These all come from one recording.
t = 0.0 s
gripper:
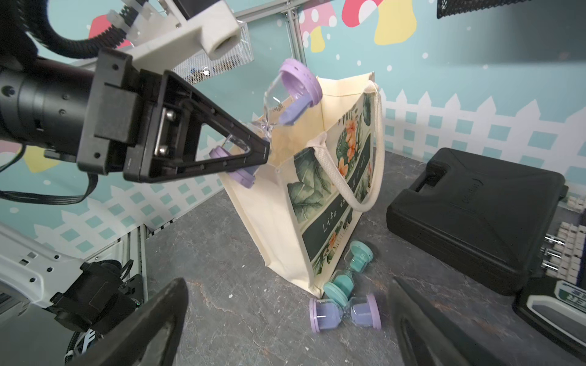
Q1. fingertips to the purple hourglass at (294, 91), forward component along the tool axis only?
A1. 12.3 cm more.

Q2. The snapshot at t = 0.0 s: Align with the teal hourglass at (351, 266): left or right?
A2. Right, as far as I can tell.

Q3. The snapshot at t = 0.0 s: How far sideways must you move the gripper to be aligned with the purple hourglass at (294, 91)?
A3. Probably 0.4 cm right.

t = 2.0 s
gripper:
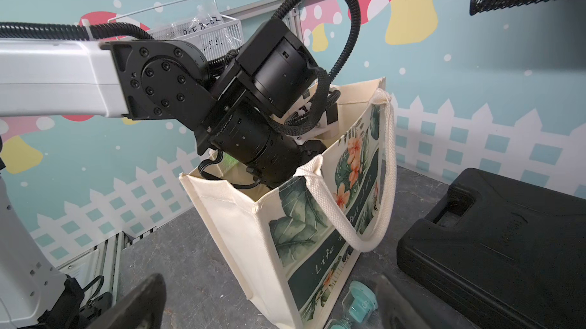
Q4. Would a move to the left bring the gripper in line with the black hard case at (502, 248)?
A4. No

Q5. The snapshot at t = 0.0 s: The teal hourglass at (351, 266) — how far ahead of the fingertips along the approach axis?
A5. Close to 20.7 cm.

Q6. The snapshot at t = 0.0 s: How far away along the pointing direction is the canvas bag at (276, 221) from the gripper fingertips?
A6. About 17.0 cm.

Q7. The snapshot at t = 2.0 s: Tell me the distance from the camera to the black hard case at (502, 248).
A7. The black hard case at (502, 248) sits about 28.6 cm away.

